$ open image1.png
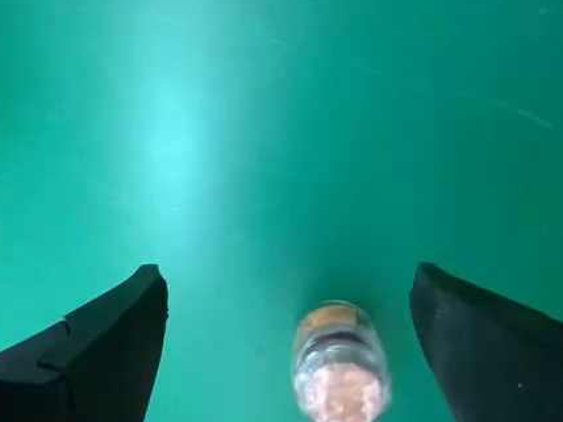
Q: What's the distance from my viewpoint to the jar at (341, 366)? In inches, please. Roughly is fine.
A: 7 in.
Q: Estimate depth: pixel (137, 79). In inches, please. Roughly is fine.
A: 9 in.
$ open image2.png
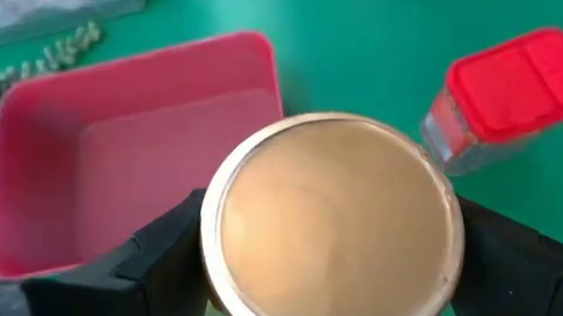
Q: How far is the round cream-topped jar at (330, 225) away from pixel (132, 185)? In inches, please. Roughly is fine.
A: 10 in.
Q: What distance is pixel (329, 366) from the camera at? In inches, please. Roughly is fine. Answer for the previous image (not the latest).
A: 7 in.
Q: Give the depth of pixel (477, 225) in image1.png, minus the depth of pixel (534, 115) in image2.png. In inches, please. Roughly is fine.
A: 3 in.
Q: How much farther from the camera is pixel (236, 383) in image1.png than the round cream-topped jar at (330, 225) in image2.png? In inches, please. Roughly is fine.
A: 7 in.
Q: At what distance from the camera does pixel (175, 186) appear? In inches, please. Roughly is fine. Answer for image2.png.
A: 12 in.
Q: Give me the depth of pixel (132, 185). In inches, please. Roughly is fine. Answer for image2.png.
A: 12 in.
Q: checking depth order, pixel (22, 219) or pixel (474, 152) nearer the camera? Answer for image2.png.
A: Pixel (474, 152).
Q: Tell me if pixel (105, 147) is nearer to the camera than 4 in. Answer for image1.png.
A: No.
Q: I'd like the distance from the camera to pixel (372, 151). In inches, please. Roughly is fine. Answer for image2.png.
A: 4 in.
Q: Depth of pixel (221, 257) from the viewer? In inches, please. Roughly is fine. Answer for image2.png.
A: 3 in.
